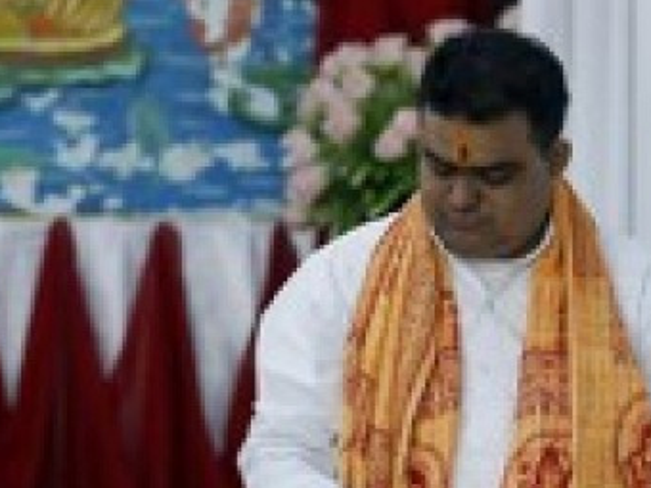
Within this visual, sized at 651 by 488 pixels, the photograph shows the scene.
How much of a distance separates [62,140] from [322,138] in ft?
2.48

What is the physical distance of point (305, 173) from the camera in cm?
1353

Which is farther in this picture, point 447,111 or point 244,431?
point 244,431

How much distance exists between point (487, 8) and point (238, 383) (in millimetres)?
877

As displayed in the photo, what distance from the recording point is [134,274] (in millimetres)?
14007

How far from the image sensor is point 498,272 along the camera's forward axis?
989 cm

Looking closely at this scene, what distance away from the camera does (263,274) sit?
14009 millimetres

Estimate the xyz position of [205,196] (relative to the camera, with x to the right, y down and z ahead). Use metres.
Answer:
(-0.22, -0.09, 14.11)

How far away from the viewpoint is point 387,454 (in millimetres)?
9679

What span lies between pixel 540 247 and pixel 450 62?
396 mm

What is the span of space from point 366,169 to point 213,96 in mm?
977

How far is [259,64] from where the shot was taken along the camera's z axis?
14.1 metres

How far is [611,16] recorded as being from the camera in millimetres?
12454

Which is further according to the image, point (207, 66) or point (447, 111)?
point (207, 66)

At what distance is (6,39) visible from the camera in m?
14.1

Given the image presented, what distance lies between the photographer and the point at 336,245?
10.1 meters

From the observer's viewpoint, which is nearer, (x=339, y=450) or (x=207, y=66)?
(x=339, y=450)

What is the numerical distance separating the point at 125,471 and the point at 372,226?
367cm

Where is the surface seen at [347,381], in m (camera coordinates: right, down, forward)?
(0.03, 0.18, 9.81)

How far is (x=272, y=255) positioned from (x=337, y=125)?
74 centimetres

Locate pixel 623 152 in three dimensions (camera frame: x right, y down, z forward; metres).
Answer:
(0.48, -0.15, 12.36)
